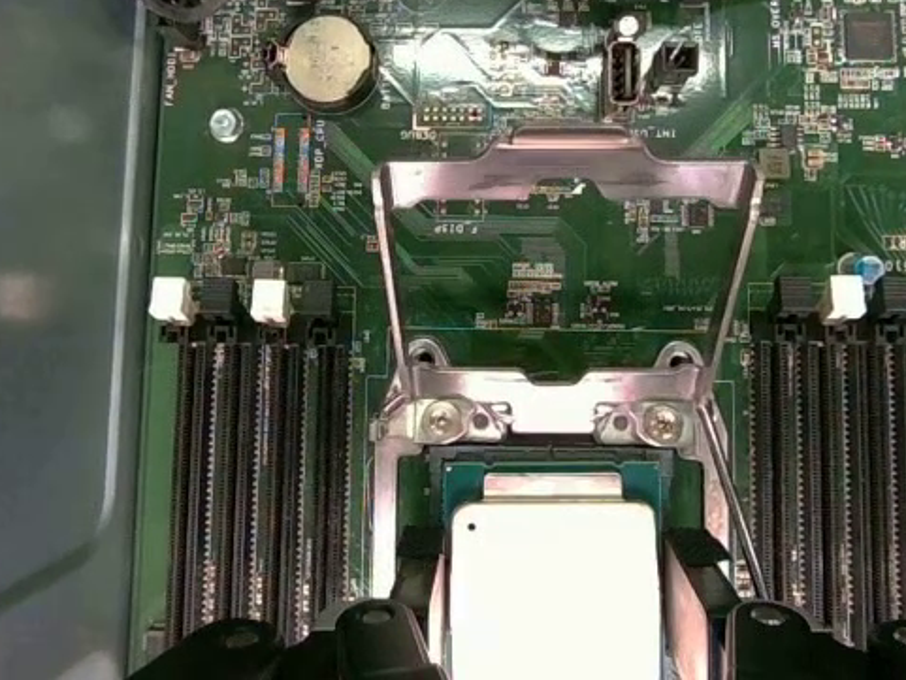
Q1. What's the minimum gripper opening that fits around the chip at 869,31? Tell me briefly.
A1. Approximately 1.1 centimeters.

